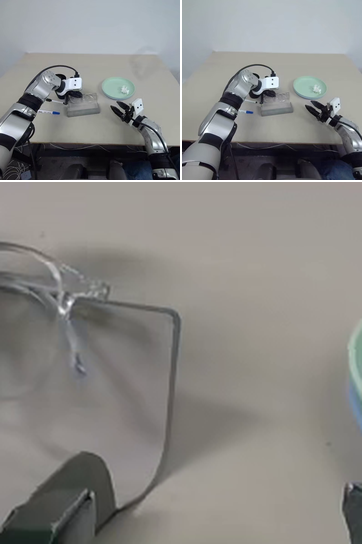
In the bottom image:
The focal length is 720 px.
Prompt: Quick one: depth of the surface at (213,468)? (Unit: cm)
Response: About 21.6 cm

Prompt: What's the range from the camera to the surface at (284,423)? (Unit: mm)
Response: About 240 mm

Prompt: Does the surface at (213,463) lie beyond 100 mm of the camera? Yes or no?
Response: Yes

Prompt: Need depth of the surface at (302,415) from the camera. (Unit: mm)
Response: About 245 mm

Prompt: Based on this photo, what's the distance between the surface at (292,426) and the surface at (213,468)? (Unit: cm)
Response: About 3.6 cm

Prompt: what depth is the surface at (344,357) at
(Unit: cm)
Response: About 28.4 cm

